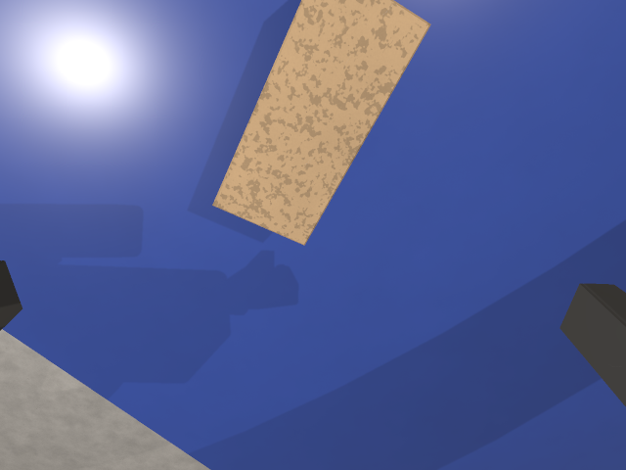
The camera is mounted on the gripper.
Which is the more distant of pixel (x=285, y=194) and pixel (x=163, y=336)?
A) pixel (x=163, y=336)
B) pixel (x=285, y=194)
A

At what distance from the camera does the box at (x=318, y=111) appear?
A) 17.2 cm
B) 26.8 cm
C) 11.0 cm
A

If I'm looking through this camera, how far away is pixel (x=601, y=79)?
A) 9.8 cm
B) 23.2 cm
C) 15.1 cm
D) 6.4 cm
B

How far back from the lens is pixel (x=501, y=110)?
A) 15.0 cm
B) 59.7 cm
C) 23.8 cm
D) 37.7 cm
C

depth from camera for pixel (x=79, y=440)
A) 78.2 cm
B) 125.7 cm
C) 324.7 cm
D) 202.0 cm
B

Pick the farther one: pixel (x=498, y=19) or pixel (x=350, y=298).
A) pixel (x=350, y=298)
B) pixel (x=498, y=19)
A

